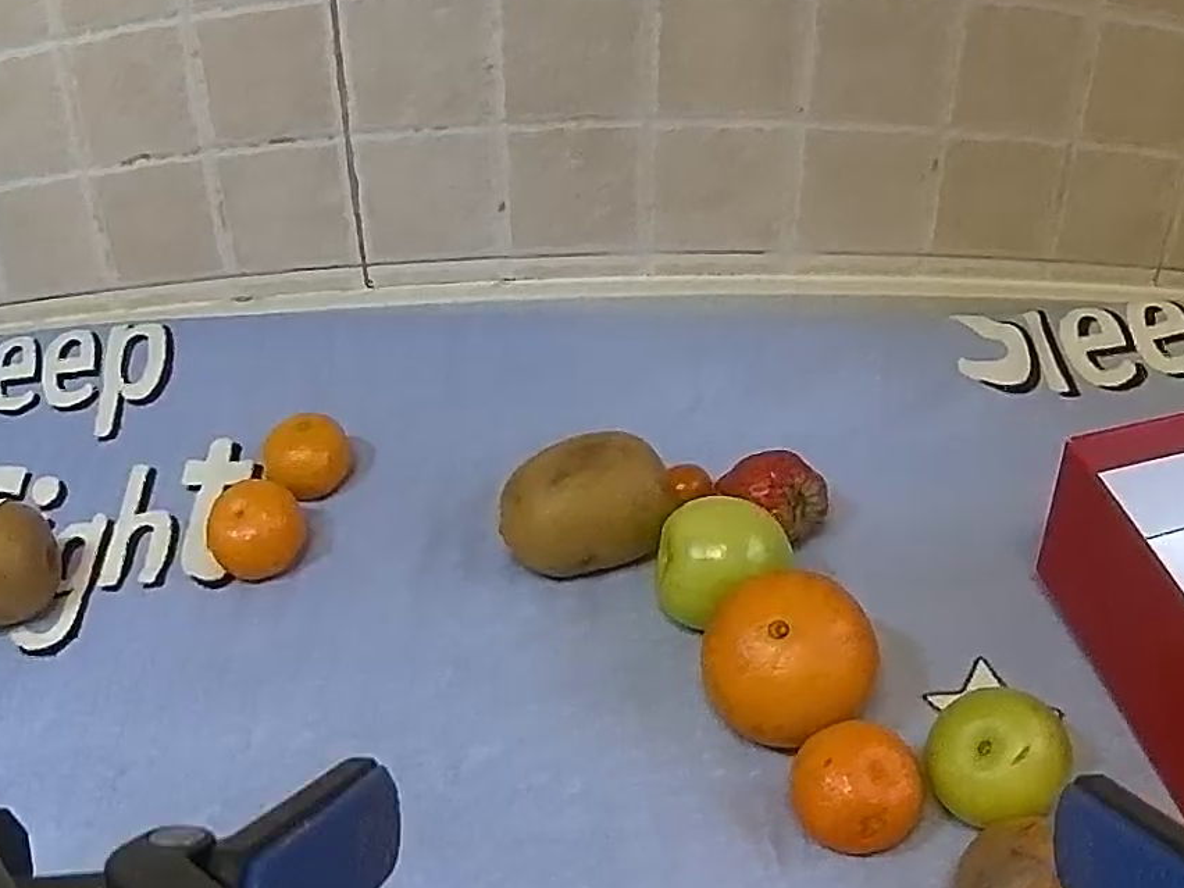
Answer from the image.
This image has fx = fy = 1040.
Given the location of the kiwi near column 584, row 507, what camera-frame translation (left/right, up/down, forward/back) would bring the green apple near column 714, row 539 to it? (in inches)
=> 2.0in to the left, 0.5in up, 0.6in forward
With the gripper camera view in mind, would the kiwi be narrower than 1in? Write 1 for yes and 0 for no.
=> 0
